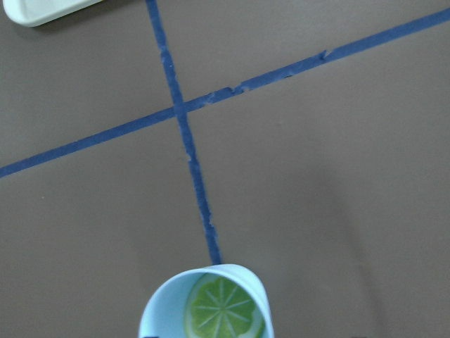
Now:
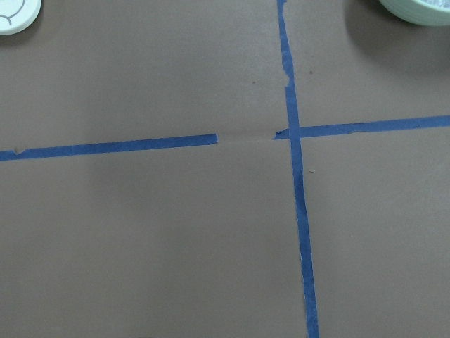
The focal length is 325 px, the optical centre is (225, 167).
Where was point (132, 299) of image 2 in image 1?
out of view
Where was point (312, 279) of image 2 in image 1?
out of view
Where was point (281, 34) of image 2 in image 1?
out of view
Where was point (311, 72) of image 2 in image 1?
out of view
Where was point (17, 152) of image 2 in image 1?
[323, 55]
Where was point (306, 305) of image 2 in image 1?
out of view
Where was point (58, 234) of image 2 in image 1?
[408, 129]
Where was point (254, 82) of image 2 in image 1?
out of view
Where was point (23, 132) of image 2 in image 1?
[323, 32]
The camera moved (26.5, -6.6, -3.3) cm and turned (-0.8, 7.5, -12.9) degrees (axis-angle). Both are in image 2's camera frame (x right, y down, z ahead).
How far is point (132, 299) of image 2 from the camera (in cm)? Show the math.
Same point in image 1: out of view, so can't triangulate
Depth ≈ 28.9 cm
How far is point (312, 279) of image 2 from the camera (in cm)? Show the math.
Same point in image 1: out of view, so can't triangulate
Depth ≈ 28.5 cm
